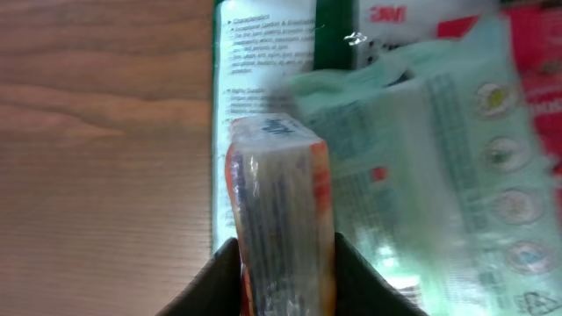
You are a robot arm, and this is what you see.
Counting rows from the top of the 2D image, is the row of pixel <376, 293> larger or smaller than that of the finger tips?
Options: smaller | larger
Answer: larger
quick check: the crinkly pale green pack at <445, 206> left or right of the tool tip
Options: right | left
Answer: right
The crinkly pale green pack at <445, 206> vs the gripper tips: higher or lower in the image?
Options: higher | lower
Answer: higher
